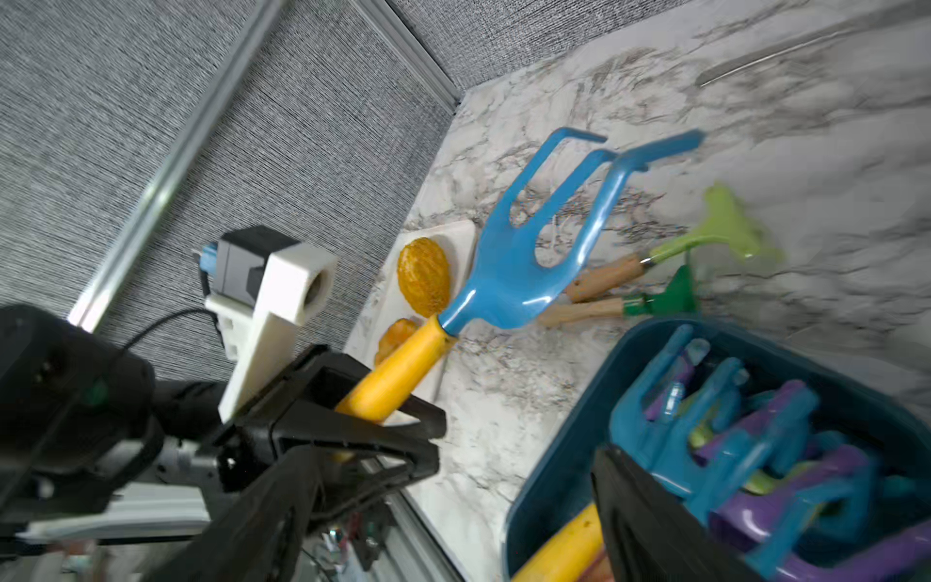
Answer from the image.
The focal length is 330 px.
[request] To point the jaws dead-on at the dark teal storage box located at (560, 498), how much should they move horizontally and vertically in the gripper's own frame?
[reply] 0.092 m to the right / 0.195 m down
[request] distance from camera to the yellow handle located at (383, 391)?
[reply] 0.173 m
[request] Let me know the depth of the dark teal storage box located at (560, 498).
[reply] 0.283 m
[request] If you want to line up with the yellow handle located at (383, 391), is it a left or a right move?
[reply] left
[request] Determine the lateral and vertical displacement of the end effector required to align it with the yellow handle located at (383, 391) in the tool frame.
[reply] 0.038 m to the left / 0.038 m down
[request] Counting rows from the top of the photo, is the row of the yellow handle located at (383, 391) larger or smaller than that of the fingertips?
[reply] smaller
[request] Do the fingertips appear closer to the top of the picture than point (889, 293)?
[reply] no
